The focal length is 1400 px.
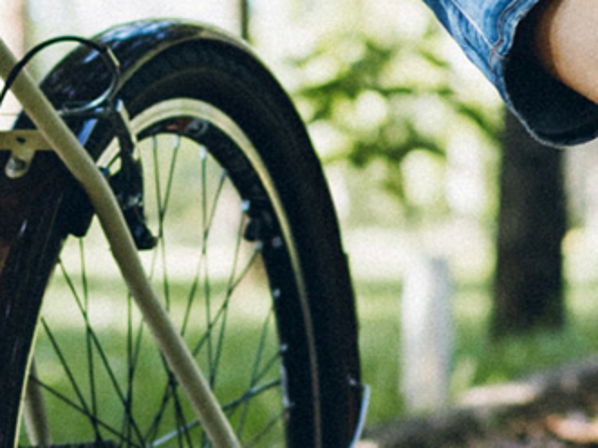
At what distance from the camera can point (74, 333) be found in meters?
6.44

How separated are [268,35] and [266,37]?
19 cm

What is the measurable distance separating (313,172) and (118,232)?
52cm

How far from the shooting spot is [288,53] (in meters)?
5.65

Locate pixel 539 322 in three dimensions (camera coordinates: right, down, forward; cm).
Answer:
(112, 46, 668)

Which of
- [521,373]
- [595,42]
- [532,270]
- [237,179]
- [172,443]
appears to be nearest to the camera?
[595,42]

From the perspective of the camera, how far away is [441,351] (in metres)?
4.38

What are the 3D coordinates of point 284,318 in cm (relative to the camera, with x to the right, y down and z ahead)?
(-2, 14, 208)

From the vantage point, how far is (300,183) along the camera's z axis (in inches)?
79.7

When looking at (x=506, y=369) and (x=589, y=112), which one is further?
(x=506, y=369)

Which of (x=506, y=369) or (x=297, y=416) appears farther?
(x=506, y=369)

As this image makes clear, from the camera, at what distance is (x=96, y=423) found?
177 centimetres

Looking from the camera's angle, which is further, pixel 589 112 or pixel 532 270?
pixel 532 270

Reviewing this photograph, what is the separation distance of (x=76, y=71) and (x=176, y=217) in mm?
31659

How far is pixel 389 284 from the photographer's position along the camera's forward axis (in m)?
11.6

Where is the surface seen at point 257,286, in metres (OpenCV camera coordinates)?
(-0.27, 0.40, 9.05)

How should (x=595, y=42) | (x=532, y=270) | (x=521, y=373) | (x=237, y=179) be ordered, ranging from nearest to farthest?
(x=595, y=42) → (x=237, y=179) → (x=521, y=373) → (x=532, y=270)

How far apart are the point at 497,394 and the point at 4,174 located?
3.10 m

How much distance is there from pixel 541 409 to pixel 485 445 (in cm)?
62

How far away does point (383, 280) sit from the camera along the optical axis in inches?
486

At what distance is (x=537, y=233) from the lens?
22.4 feet

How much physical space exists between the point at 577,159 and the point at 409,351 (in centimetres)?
2819

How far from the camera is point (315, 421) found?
209 centimetres
